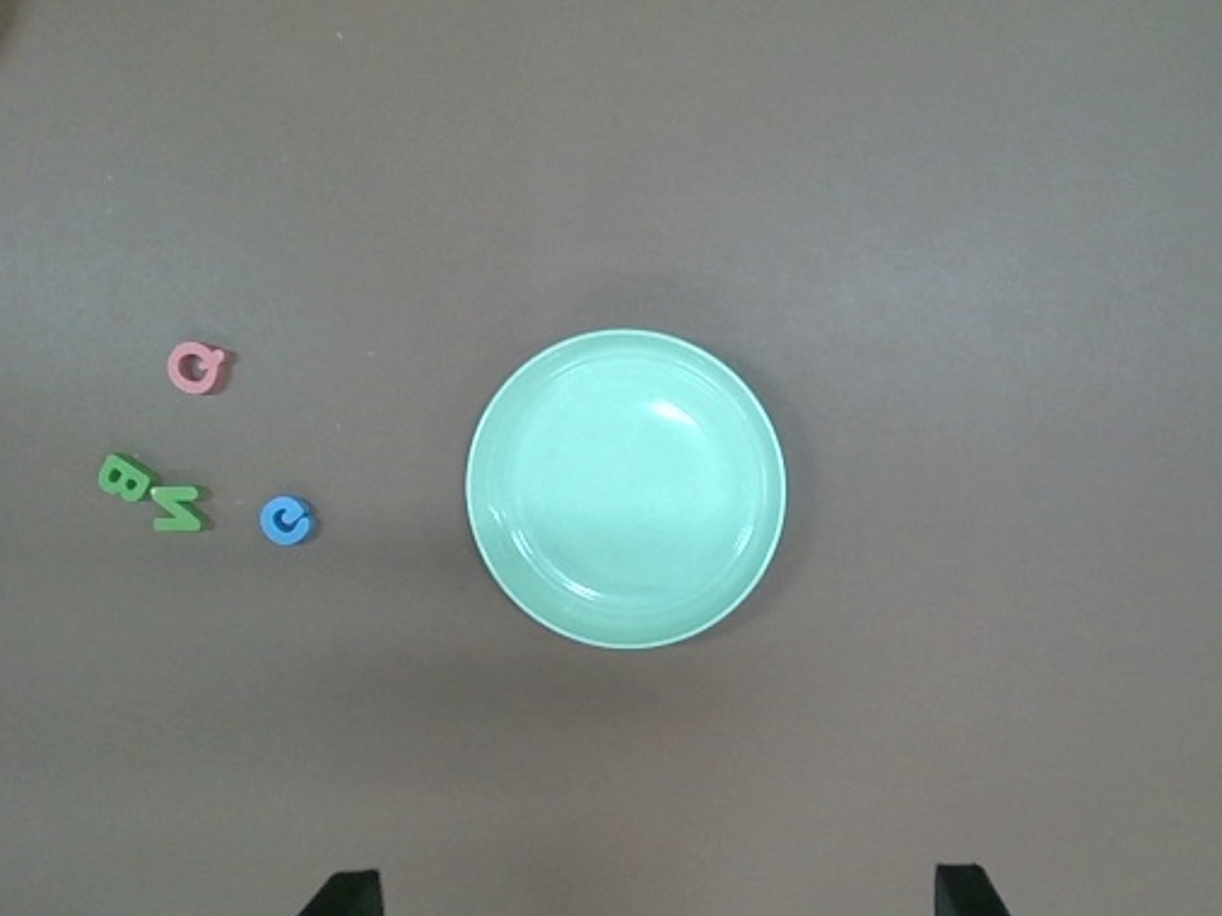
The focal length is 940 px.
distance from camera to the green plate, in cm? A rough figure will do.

60 centimeters

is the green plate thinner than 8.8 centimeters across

No

